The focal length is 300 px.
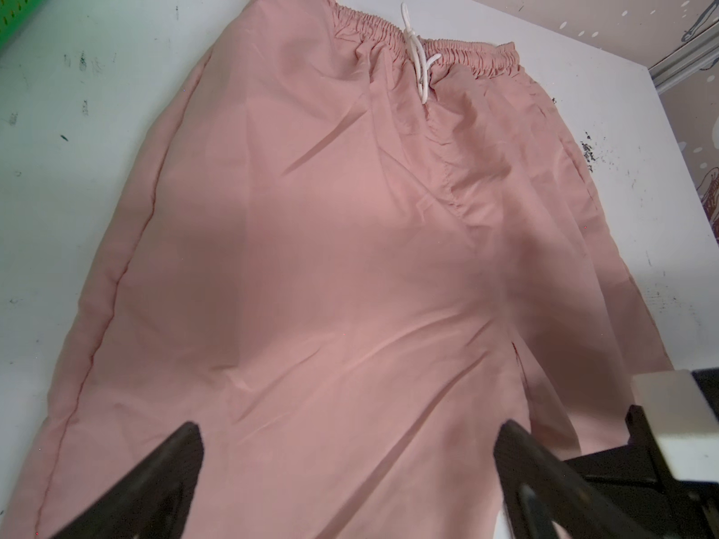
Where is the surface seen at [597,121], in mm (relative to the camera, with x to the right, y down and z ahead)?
(371, -218, 485)

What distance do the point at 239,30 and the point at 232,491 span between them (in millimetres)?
312

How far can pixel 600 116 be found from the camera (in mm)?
492

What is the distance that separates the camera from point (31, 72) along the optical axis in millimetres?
198

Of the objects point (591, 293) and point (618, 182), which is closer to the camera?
point (591, 293)

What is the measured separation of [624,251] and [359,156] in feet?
1.324

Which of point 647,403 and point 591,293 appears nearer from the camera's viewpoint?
point 647,403

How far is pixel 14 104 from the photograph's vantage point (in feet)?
0.626

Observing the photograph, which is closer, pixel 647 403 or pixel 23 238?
pixel 647 403

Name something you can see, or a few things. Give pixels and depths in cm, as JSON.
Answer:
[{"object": "white drawstring", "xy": [419, 61], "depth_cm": 31.1}]

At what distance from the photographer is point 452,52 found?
352 mm

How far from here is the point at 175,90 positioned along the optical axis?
234 millimetres

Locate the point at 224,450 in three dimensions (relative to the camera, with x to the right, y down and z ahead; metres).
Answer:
(-0.081, 0.100, 0.178)

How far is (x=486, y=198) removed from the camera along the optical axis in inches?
11.61

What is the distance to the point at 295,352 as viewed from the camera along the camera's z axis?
0.664 ft

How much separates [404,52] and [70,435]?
0.395m

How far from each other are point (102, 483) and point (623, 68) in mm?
875

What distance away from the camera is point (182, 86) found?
233 mm
